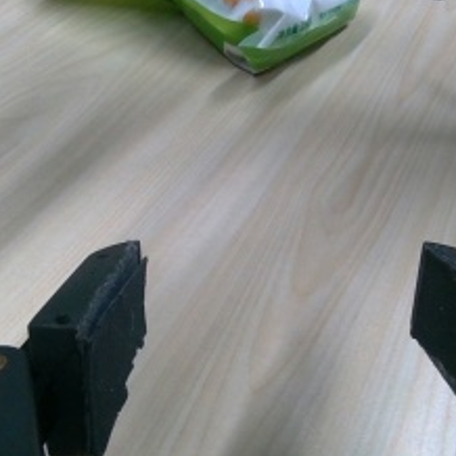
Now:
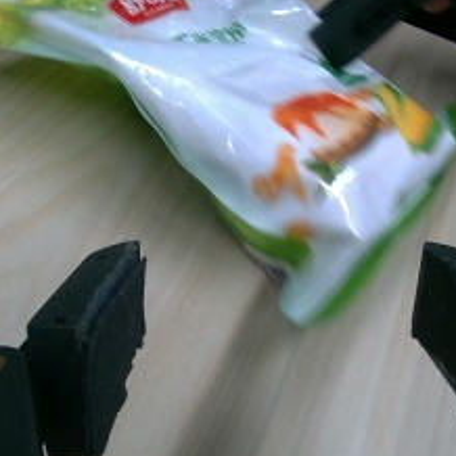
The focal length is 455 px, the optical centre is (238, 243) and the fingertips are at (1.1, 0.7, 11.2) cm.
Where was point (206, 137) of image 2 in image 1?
out of view
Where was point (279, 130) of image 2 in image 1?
out of view
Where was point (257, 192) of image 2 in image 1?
[225, 1]
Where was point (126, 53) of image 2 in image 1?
out of view
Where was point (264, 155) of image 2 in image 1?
out of view
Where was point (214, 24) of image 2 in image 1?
out of view
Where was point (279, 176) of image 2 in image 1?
out of view
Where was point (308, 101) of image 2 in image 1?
out of view
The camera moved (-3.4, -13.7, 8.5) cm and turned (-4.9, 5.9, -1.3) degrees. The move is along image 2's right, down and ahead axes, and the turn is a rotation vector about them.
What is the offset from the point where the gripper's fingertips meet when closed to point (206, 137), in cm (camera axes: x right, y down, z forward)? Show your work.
In image 1: out of view, so can't triangulate
Estimated depth ≈ 14.8 cm
Right of the camera = (x − centre x) × depth ÷ focal length = (206 − 238) × 14.8 ÷ 455 = -1.0 cm
Down from the camera = (y − centre y) × depth ÷ focal length = (137 − 243) × 14.8 ÷ 455 = -3.4 cm
From the fingertips = (right, down, depth) − fingertips = (-1.0, -3.4, 14.8) − (1.1, 0.7, 11.2) = (-2.1, -4.1, 3.6) cm
Between the fingers? no
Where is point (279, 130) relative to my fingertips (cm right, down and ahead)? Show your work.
In image 1: out of view, so can't triangulate
Estimated depth ≈ 15.0 cm
Right of the camera = (x − centre x) × depth ÷ focal length = (279 − 238) × 15.0 ÷ 455 = 1.4 cm
Down from the camera = (y − centre y) × depth ÷ focal length = (130 − 243) × 15.0 ÷ 455 = -3.7 cm
From the fingertips = (right, down, depth) − fingertips = (1.4, -3.7, 15.0) − (1.1, 0.7, 11.2) = (0.3, -4.4, 3.8) cm
Between the fingers? no
